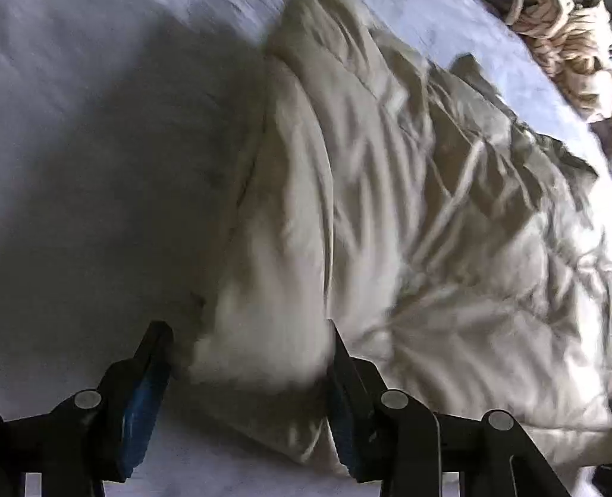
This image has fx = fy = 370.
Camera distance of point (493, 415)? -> I'd say 2.9 inches.
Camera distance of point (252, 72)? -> I'd say 8.9 inches.
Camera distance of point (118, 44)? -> I'd say 7.0 inches.
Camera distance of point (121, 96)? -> I'd say 6.8 inches.
